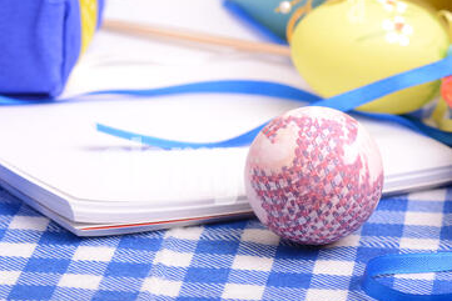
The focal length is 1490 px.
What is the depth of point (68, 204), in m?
0.510
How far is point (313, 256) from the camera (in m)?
0.504
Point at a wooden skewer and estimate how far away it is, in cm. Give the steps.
Location: (193, 38)
Edges: (103, 23), (288, 50)
Span in pixels = √((288 - 103)² + (50 - 23)²) = 187 px
Real span ≈ 8.1 cm
Depth = focal length × real span / span in pixels = 1490 × 8.1 / 187 = 64.5 cm
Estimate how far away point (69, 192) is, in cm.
51.3
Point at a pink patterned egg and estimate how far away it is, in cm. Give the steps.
Location: (313, 175)
Edges: (254, 210), (373, 141)
Span in pixels = √((373 - 254)² + (210 - 141)²) = 138 px
Real span ≈ 4.5 cm
Depth = focal length × real span / span in pixels = 1490 × 4.5 / 138 = 48.6 cm
